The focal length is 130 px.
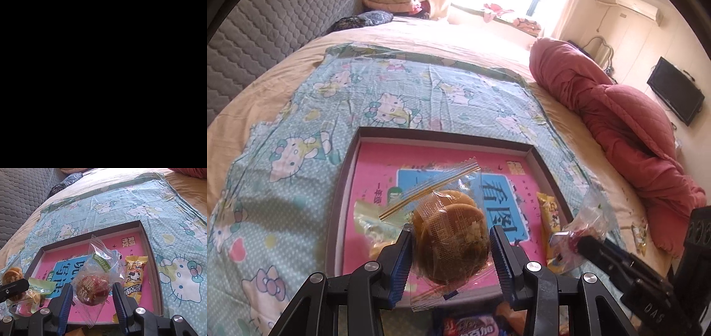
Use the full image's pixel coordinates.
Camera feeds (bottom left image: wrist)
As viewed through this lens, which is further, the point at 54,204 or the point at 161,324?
the point at 54,204

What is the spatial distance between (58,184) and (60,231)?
0.909m

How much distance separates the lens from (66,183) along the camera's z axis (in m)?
1.111

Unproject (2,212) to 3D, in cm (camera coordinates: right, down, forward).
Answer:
(-66.5, -26.7, 63.0)

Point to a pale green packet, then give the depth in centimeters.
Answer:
(44, 287), 26.3 centimeters

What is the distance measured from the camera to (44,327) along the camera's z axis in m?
0.064

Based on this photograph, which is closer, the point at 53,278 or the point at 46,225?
the point at 53,278

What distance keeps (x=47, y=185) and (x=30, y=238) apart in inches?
34.79

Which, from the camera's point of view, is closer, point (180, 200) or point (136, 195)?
point (180, 200)

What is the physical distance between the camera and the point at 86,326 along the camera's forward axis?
16.1cm

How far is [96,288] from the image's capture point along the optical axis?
11.5cm

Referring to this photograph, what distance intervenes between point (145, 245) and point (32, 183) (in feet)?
3.901

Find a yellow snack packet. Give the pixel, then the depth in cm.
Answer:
(133,276), 18.7 cm

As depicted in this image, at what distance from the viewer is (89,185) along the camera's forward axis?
808 mm

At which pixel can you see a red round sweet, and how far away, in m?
[92,289], 0.115 m

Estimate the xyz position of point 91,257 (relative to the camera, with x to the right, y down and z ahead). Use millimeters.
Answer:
(-12, 5, 132)

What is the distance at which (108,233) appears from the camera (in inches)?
12.69

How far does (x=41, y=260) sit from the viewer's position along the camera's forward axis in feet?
1.172

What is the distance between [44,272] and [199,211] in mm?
465

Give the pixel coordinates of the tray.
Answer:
(95, 246)

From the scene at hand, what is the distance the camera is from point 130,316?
0.243 ft
